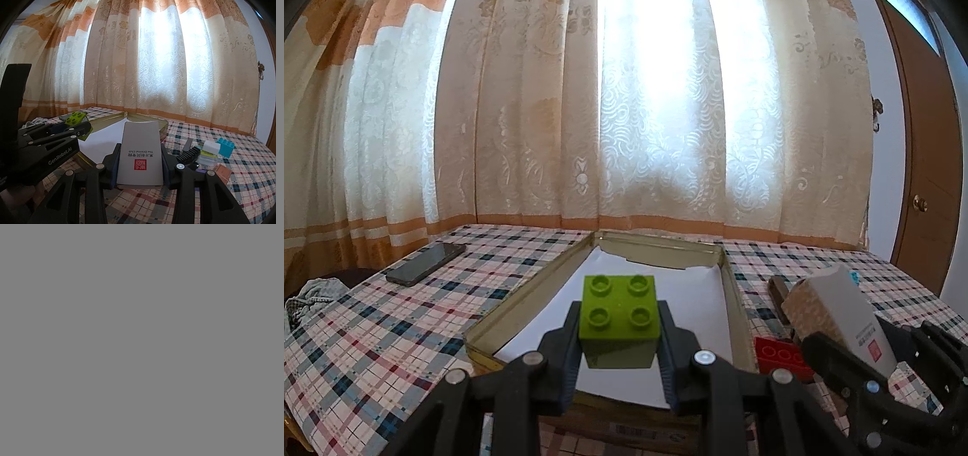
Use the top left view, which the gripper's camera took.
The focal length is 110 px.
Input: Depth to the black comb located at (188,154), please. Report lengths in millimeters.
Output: 185 millimeters.
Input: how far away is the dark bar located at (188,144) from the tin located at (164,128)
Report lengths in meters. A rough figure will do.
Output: 0.09 meters.
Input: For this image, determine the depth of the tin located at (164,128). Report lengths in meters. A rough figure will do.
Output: 0.33 meters.
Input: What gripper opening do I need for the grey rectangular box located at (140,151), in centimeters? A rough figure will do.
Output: 4 centimeters.
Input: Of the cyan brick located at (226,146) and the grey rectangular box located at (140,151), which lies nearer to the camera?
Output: The grey rectangular box.
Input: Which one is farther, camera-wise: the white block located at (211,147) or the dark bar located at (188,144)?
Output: The dark bar.
